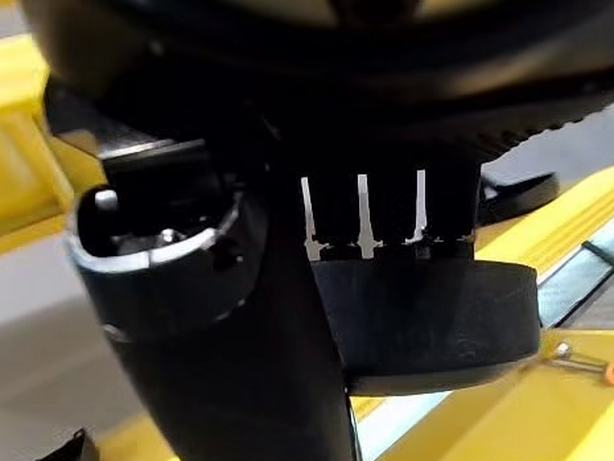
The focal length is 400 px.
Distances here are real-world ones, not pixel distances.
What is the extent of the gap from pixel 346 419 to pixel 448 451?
782 millimetres

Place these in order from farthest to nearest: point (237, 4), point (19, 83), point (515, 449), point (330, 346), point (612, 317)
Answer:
point (612, 317) → point (515, 449) → point (19, 83) → point (330, 346) → point (237, 4)

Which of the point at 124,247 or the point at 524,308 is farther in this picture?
the point at 524,308

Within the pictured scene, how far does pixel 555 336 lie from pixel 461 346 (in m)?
1.020

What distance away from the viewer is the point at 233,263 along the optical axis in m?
0.063

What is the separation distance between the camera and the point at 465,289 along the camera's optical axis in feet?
0.284

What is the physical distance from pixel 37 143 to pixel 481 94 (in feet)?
1.407

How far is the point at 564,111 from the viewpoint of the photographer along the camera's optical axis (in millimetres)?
61

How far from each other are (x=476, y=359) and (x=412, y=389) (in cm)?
1.6

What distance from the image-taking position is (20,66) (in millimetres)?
336

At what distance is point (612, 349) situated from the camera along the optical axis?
760mm

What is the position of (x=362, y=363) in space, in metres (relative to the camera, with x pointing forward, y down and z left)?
(0.083, 0.029, -0.012)

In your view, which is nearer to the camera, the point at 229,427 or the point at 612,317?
the point at 229,427

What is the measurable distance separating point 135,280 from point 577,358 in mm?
983

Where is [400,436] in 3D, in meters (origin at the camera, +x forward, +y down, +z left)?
(0.814, 0.451, -0.204)

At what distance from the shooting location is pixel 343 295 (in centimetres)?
8.8

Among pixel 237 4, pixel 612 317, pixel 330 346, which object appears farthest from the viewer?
pixel 612 317

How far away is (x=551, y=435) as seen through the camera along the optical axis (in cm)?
62.7

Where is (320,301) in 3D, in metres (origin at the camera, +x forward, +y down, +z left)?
(0.076, 0.014, -0.003)

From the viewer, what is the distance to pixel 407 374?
0.270 feet

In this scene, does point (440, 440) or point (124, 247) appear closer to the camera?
point (124, 247)

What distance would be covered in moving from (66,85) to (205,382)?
51 millimetres

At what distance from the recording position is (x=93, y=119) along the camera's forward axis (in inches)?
2.64
